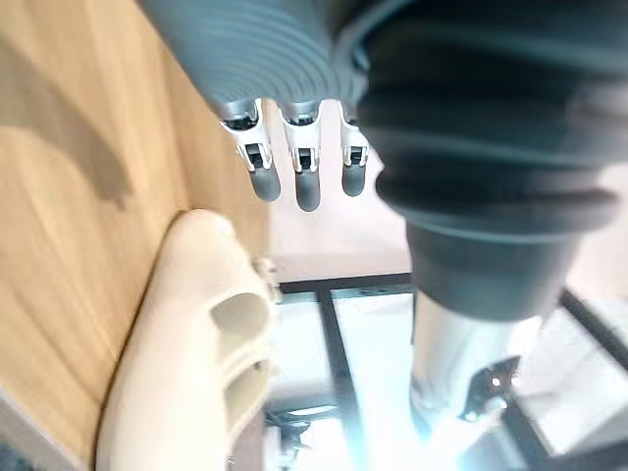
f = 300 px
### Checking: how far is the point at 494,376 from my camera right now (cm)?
6.7 centimetres

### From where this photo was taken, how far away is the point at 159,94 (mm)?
178 millimetres

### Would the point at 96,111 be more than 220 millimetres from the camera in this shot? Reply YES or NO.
NO

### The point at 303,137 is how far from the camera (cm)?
13.0 centimetres

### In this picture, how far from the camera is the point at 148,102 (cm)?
17.0 centimetres

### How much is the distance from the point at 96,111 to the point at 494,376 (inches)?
6.9 inches

